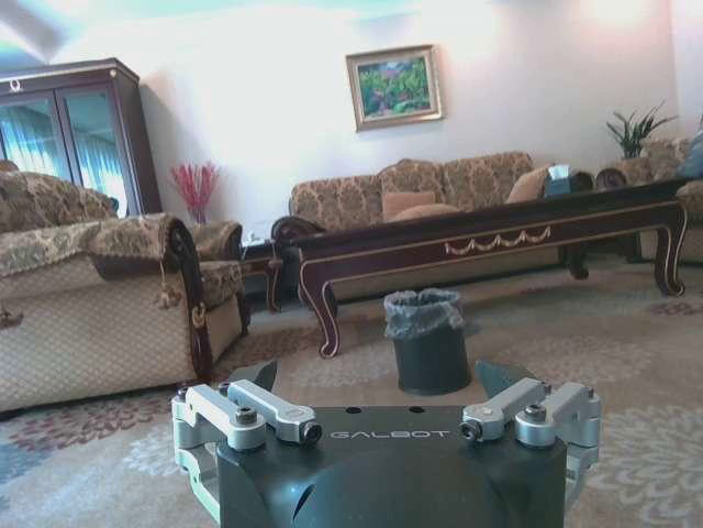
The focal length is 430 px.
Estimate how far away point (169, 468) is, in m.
1.043
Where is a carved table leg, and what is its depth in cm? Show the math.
Location: (670, 237)
Edges: (669, 295), (670, 222)
Size in pixels = √((670 − 669)² + (295 − 222)²) = 73 px
Actual size ≈ 31.8 cm
Distance from the camera = focal length × actual size / size in pixels = 430 × 31.8 / 73 = 187.3 cm
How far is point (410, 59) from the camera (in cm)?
383.2
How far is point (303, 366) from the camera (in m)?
1.746
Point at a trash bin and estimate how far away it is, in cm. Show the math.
Location: (423, 321)
Edges: (394, 345), (462, 338)
Size in pixels = √((462 − 394)² + (345 − 338)²) = 68 px
Actual size ≈ 20.2 cm
Distance from the camera = focal length × actual size / size in pixels = 430 × 20.2 / 68 = 127.7 cm
